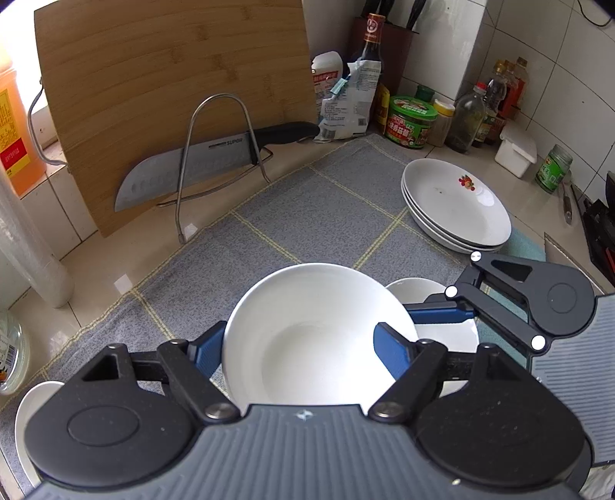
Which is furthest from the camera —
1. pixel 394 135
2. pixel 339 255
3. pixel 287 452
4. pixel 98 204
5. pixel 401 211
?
pixel 394 135

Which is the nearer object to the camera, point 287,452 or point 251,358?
point 287,452

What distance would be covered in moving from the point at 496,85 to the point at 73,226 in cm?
85.6

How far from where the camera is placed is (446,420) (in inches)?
1.99

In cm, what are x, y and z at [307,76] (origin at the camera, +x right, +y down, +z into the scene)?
(0.4, -27.2, 36.8)

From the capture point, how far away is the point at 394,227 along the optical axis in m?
0.367

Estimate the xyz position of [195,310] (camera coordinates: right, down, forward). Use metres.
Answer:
(-0.106, 0.051, 0.264)

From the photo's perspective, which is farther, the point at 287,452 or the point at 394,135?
the point at 394,135

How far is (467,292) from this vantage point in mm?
142

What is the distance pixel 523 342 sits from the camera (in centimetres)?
10.4

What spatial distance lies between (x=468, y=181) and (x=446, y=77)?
285 millimetres

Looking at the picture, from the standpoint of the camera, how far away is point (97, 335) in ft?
0.732

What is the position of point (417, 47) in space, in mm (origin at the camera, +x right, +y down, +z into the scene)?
(252, -468, 476)

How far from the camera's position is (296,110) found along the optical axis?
37.9cm

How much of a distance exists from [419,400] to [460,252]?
0.351 meters

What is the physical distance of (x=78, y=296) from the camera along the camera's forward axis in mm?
250

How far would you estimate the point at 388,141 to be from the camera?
0.527 metres

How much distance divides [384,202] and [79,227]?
42.0cm

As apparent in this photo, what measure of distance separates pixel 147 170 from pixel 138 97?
0.248 ft

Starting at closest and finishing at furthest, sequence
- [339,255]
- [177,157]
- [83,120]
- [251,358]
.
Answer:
[251,358] < [83,120] < [177,157] < [339,255]

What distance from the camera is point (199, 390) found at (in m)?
0.068

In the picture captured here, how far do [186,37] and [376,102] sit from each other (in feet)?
1.308

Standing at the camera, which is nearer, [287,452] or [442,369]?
[287,452]
